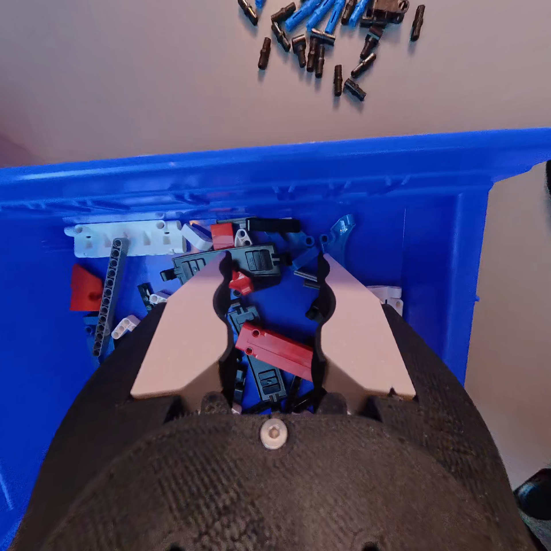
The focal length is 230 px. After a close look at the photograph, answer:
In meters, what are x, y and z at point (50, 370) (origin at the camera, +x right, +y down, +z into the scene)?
(-0.167, 0.070, 0.172)

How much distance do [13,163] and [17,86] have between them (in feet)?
0.180

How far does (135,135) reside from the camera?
0.562 feet

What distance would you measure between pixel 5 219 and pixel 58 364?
0.354 ft

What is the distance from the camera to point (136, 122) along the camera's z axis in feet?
0.556

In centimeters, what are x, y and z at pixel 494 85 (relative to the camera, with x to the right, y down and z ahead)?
(14.1, -12.3, 14.9)

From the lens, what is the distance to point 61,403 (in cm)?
17.9

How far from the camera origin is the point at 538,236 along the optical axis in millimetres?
165

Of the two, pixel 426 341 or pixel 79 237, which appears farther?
pixel 79 237

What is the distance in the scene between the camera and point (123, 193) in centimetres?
10.1

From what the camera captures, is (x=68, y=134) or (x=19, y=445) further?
(x=68, y=134)

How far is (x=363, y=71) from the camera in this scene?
0.153 meters

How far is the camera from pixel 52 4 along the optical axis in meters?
0.157

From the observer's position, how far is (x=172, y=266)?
18.8 cm

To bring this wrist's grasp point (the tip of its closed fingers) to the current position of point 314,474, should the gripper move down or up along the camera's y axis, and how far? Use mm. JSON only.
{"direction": "down", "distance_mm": 53}

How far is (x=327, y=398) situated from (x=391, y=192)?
10.7 centimetres

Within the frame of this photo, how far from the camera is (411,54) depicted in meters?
0.149

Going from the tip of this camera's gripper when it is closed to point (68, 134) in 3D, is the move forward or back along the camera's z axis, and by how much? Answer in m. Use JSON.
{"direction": "forward", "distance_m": 0.022}

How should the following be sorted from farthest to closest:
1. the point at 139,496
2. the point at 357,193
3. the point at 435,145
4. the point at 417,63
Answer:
the point at 417,63 > the point at 357,193 > the point at 435,145 > the point at 139,496

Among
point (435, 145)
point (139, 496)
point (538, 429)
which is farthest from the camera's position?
point (538, 429)

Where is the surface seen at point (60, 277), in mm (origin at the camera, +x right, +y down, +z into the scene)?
(-166, 1, 179)

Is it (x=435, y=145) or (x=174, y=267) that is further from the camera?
(x=174, y=267)

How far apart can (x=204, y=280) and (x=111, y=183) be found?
0.051 meters

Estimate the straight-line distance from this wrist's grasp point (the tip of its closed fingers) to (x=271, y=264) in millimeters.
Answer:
13

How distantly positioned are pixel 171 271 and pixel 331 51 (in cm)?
18.8

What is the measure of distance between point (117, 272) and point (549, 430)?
0.376 m

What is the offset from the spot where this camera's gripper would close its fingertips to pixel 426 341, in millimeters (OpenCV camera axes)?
(100, 58, 0)
